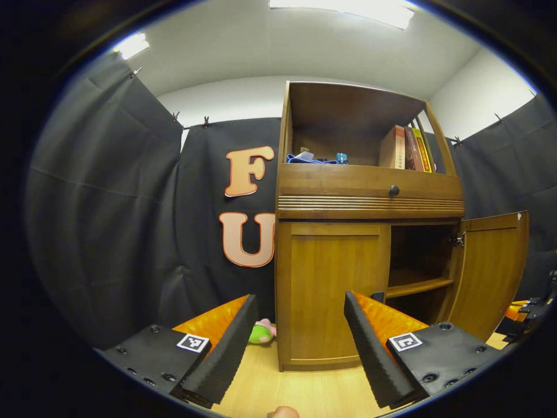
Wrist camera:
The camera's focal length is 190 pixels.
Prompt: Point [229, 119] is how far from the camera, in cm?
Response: 115.8 cm

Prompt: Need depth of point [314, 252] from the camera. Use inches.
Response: 16.6 in

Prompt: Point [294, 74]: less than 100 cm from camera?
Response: No

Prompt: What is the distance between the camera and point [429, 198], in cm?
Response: 38.2 cm

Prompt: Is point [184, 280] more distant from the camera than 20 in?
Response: Yes

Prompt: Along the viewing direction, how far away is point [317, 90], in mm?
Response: 591 mm

